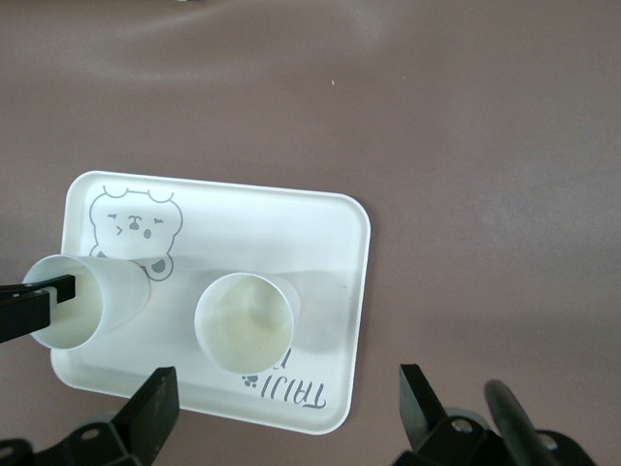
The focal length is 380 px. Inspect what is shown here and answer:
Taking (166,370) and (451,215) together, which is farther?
(451,215)

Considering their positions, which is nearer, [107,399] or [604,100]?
[604,100]

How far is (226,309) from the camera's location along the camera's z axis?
1.099 ft

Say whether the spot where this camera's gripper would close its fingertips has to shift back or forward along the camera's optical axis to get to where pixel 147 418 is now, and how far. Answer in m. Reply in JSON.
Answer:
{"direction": "back", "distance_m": 0.042}

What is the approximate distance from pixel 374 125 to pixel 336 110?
0.039 metres

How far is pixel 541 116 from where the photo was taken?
326 mm

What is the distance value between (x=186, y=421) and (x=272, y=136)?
0.970 ft

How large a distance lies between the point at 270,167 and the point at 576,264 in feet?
0.940

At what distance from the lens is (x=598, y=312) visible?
0.317 m

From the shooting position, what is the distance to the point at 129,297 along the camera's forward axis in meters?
0.354

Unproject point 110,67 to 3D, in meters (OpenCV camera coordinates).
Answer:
(-0.212, -0.175, 0.390)

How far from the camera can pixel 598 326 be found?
317 millimetres

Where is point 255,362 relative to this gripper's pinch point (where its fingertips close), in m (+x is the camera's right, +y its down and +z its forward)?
(-0.035, 0.044, 0.139)

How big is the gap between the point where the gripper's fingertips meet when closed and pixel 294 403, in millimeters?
215

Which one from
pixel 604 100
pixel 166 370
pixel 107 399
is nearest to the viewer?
pixel 166 370

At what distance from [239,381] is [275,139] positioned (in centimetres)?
23.7

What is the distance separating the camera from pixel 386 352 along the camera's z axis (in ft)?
1.129

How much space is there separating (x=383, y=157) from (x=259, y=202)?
0.124 metres

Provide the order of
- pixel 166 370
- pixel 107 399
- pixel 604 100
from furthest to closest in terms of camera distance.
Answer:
pixel 107 399 → pixel 604 100 → pixel 166 370

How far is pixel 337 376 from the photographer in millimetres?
348

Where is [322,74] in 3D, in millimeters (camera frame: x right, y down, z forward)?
(9, -152, 356)

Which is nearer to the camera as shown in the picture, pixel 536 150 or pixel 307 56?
pixel 536 150

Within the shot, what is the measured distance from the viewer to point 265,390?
35.9cm

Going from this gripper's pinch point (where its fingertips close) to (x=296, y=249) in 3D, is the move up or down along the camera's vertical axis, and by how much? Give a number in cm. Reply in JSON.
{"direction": "up", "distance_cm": 4.5}

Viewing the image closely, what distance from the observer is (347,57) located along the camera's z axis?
0.352m

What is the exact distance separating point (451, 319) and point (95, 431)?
0.297m

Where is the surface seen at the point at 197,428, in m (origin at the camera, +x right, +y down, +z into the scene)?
(-0.115, 0.193, 0.371)
